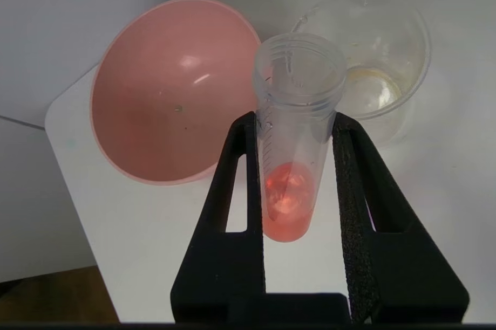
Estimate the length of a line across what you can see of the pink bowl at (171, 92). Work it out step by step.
Physical span ≈ 14.9 cm
Edge pixels: (120, 170), (230, 7)
Apparent span = √((230 - 120)² + (170 - 7)²) = 197 px
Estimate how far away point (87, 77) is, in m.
0.390
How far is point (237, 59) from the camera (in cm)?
31.4
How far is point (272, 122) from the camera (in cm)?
11.8
